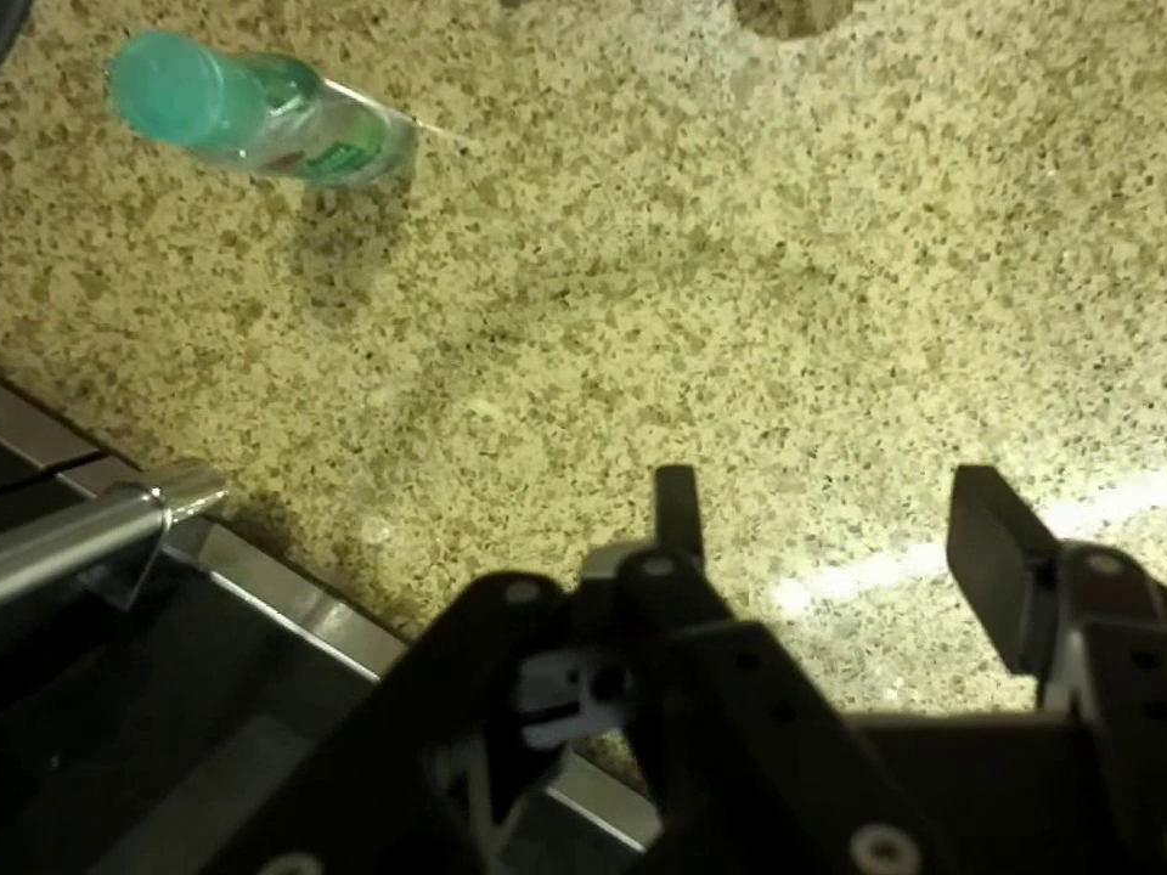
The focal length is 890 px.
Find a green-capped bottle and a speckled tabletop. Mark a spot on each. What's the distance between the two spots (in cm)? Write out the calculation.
Green-capped bottle: pixel (265, 116), depth ≈ 21.2 cm
Speckled tabletop: pixel (738, 304), depth ≈ 30.7 cm
Gap across the image ≈ 12.3 cm
Depth gap = 30.7 − 21.2 = 9.5 cm
Distance = √(gap across the image² + depth gap²) = √(12.3² + 9.5²) = 15.5 cm
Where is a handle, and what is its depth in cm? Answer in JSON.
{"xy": [26, 559], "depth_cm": 20.2}
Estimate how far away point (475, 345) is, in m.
0.316
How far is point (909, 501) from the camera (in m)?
0.317
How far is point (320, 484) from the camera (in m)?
0.330
